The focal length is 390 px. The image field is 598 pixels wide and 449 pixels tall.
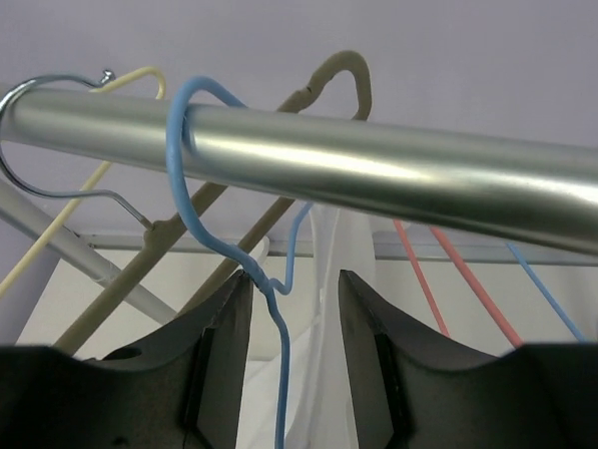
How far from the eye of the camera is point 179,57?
15.35 inches

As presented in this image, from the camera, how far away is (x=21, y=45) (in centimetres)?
40.9

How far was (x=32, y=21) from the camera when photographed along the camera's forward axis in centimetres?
38.3

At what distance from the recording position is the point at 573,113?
36.8 centimetres

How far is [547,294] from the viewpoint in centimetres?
51.0

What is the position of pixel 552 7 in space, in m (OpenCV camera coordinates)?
(0.192, -0.164, 0.295)

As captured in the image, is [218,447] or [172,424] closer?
[172,424]

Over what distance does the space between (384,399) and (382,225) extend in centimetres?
51.6

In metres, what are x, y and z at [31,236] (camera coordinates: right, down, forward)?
(-0.199, 0.009, 0.289)

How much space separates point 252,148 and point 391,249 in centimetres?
53.5

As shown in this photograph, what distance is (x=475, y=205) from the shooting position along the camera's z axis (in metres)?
0.077

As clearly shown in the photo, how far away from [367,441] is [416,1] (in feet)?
1.058

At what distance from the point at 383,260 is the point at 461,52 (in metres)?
0.329

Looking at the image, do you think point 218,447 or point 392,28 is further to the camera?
point 392,28

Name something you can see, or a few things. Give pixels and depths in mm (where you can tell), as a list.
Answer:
- rail (375, 168): 83 mm
- blue hanger (175, 145)

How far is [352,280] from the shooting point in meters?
0.130

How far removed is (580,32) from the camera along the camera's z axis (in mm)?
307
